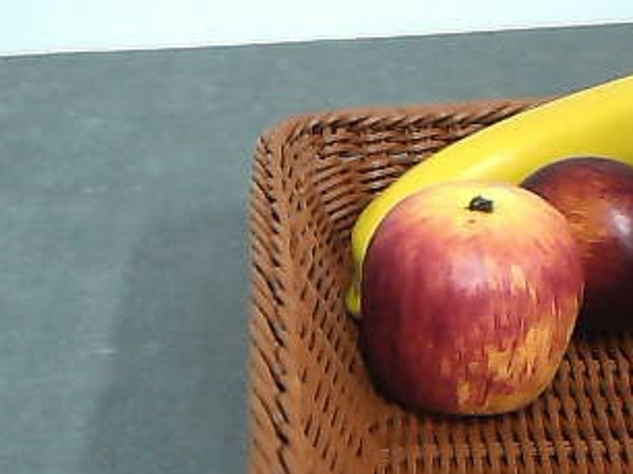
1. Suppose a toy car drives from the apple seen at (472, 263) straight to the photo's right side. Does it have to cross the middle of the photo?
No
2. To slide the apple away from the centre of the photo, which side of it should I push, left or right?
Left
